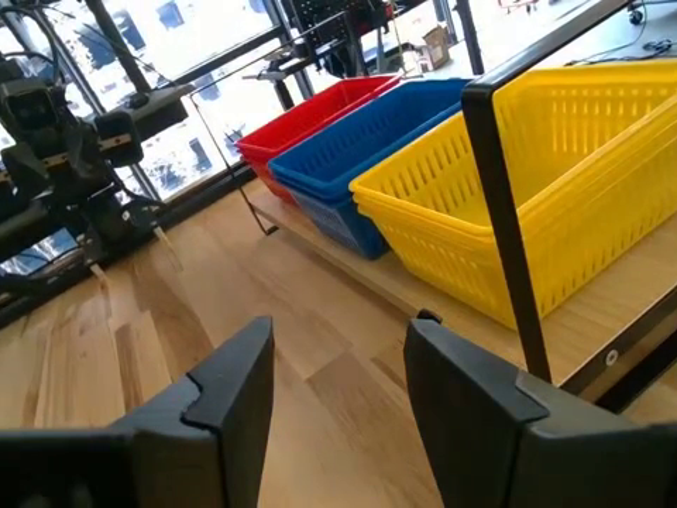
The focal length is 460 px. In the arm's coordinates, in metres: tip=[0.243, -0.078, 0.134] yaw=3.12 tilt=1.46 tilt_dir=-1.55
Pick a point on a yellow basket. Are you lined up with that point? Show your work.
Yellow basket: at (605, 126)
Spot straight below the gripper: below the picture
Offset right in the picture ≈ 0.160 m
Offset up in the picture ≈ 0.183 m
Picture right, in the arm's axes = (cos(yaw), sin(yaw)) = (cos(3.12), sin(3.12)) = (-1.000, 0.022)
Picture up, in the arm's axes = (-sin(yaw), cos(yaw)) = (-0.022, -1.000)
Move = offset right * picture right + offset up * picture up = 0.160 * (-1.000, 0.022) + 0.183 * (-0.022, -1.000) = (-0.164, -0.179) m
Target = tip + move = (0.243, -0.078) + (-0.164, -0.179) = (0.079, -0.257) m
Distance to move = sqrt((-0.164)^2 + (-0.179)^2) = 0.243 m
Lined up (within 0.02 m)? 0.243 >= 0.02, so no
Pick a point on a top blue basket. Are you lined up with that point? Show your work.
Top blue basket: at (364, 131)
Spot straight below the gripper: below the picture
Offset right in the picture ≈ 0.034 m
Offset up in the picture ≈ 0.318 m
Picture right, in the arm's axes = (cos(yaw), sin(yaw)) = (cos(3.12), sin(3.12)) = (-1.000, 0.022)
Picture up, in the arm's axes = (-sin(yaw), cos(yaw)) = (-0.022, -1.000)
Move = offset right * picture right + offset up * picture up = 0.034 * (-1.000, 0.022) + 0.318 * (-0.022, -1.000) = (-0.041, -0.317) m
Target = tip + move = (0.243, -0.078) + (-0.041, -0.317) = (0.202, -0.395) m
Distance to move = sqrt((-0.041)^2 + (-0.317)^2) = 0.320 m
Lined up (within 0.02 m)? 0.320 >= 0.02, so no
